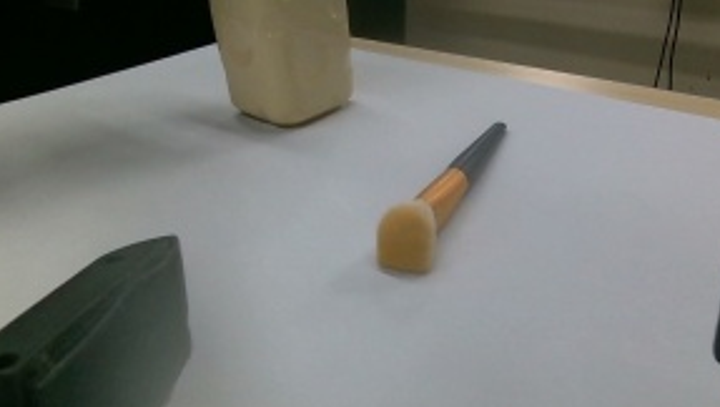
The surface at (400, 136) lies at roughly 39.0 centimetres from the camera.
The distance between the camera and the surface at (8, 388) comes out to 5.7 centimetres.
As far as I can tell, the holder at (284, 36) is 38.3 centimetres from the camera.
